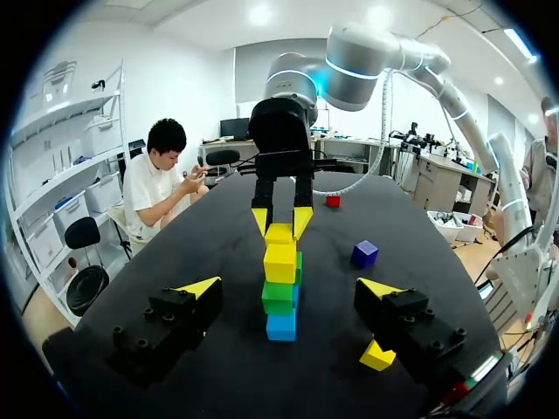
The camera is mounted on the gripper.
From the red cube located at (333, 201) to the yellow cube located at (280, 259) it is 324 mm.
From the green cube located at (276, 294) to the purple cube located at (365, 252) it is 162 mm.
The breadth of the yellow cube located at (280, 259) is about 31 mm.
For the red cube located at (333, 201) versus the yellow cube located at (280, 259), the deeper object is the red cube.
